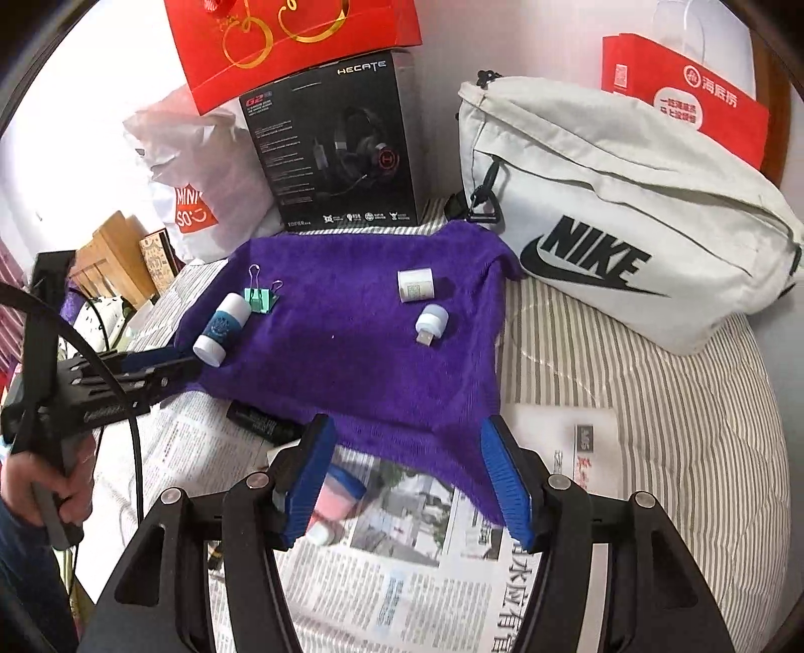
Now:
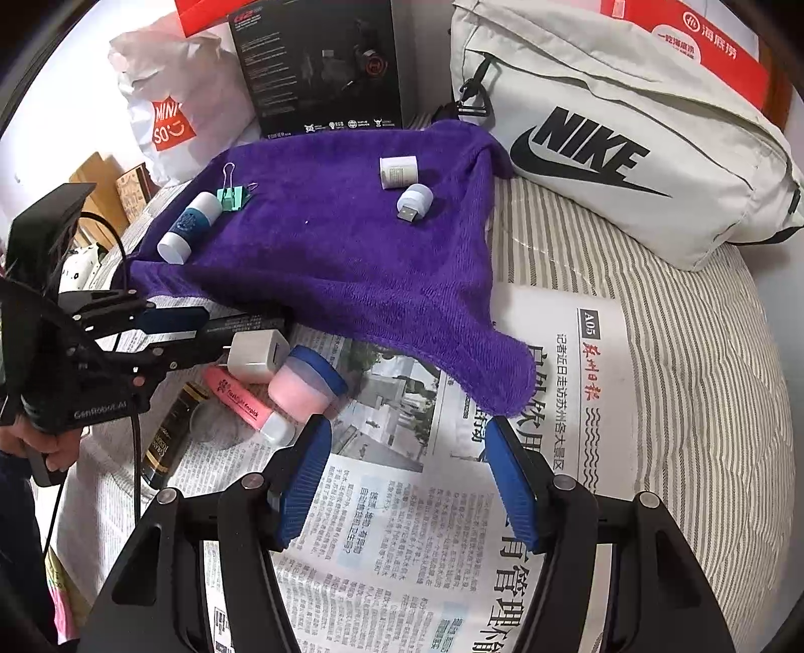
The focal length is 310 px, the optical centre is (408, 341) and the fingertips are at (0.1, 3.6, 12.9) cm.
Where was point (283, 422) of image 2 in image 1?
[324, 527]
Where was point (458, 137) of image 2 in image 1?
[470, 243]
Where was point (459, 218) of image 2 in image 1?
[471, 338]
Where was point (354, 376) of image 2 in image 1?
[384, 491]
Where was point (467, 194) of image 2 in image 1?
[479, 311]
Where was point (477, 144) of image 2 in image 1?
[488, 254]
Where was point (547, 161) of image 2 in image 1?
[554, 267]
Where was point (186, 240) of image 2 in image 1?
[220, 345]
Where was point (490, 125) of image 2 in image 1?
[500, 229]
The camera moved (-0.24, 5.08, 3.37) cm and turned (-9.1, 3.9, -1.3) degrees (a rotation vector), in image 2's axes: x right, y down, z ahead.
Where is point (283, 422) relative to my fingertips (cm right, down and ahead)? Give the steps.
Same point in image 1: (324, 527)
Lens distortion: too large to triangulate
Estimated depth ~ 15.0 cm
Right of the camera ~ -6.6 cm
Down from the camera ~ 4.2 cm
Offset = (right, down, depth) - fingertips = (-6.6, 4.2, 15.0) - (0.1, 3.6, 12.9) = (-6.7, 0.6, 2.1) cm
Between the fingers? no
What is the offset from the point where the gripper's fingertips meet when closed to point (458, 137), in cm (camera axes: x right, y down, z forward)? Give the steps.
Same point in image 1: (470, 243)
Lens distortion: too large to triangulate
Estimated depth ~ 24.0 cm
Right of the camera ~ 4.6 cm
Down from the camera ~ -19.0 cm
Offset = (right, down, depth) - fingertips = (4.6, -19.0, 24.0) - (0.1, 3.6, 12.9) = (4.5, -22.6, 11.1) cm
Between the fingers? no
